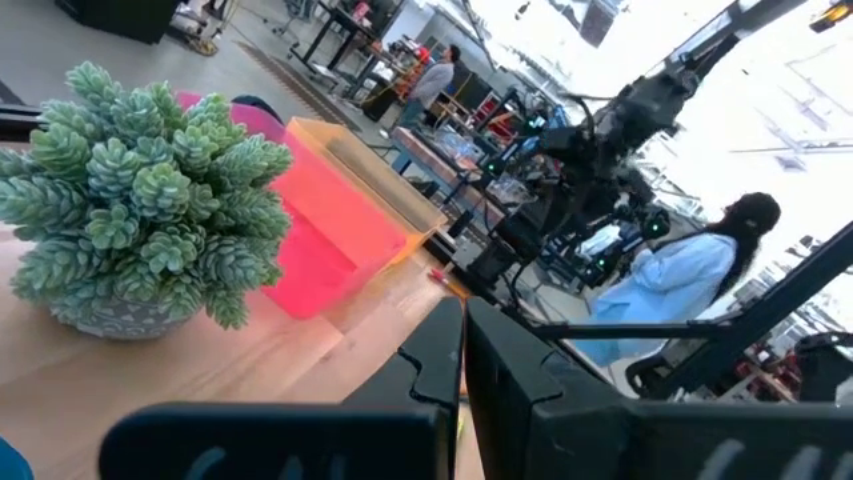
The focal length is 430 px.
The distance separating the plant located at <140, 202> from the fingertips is 15.4 centimetres.
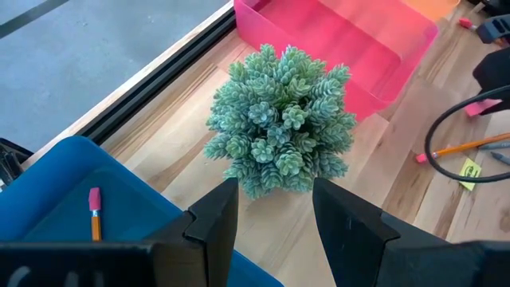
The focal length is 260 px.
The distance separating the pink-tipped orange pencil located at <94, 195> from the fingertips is 24.9 centimetres.
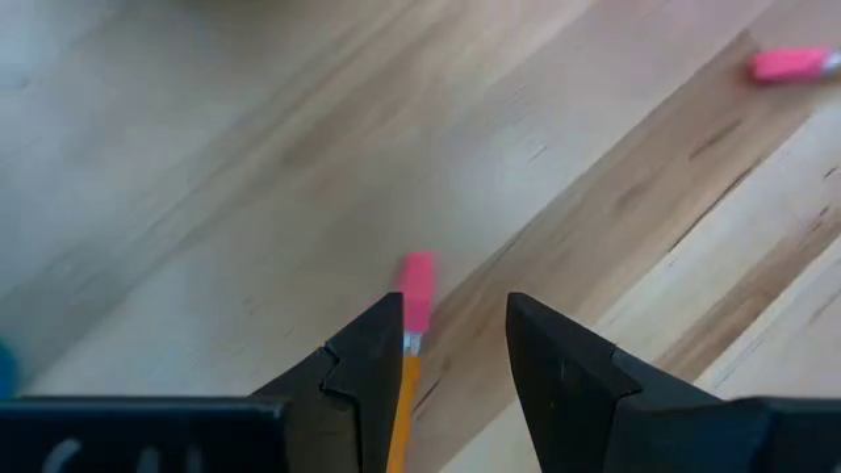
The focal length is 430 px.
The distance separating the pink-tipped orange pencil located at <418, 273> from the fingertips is 3.5 centimetres.
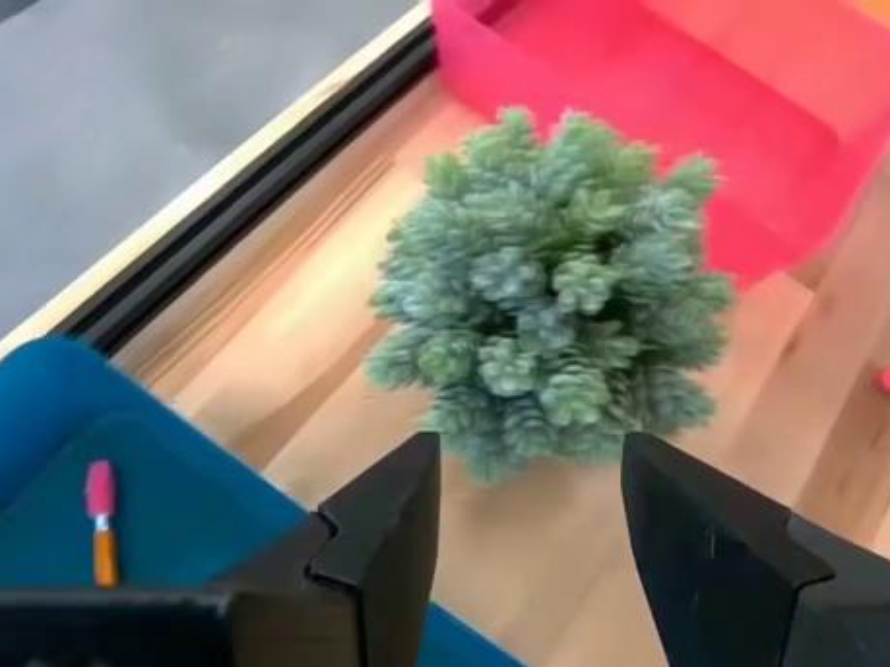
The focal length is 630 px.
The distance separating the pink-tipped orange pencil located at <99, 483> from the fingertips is 24.7 centimetres.
